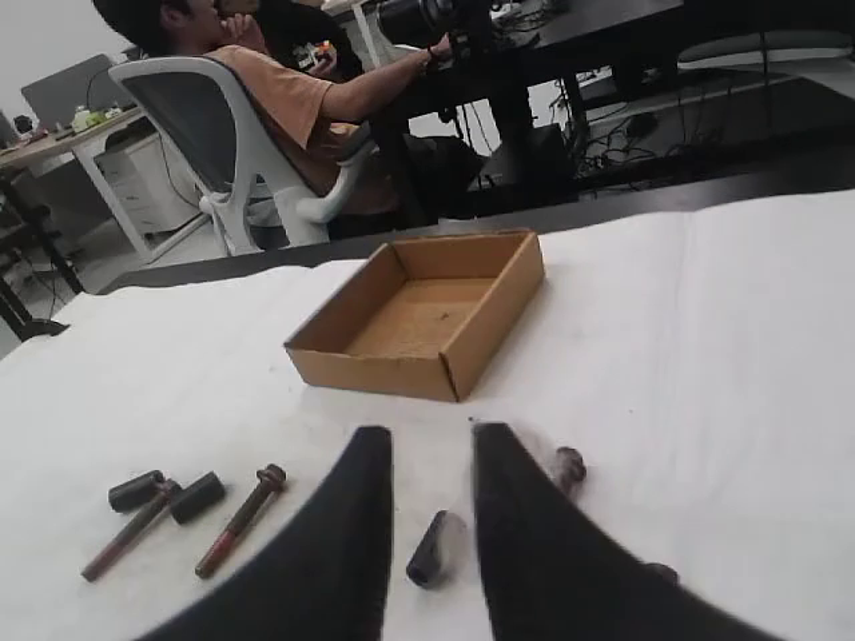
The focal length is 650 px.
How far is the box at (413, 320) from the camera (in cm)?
50.6
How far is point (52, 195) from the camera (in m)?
4.06
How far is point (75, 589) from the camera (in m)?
0.39
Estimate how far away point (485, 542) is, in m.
0.11
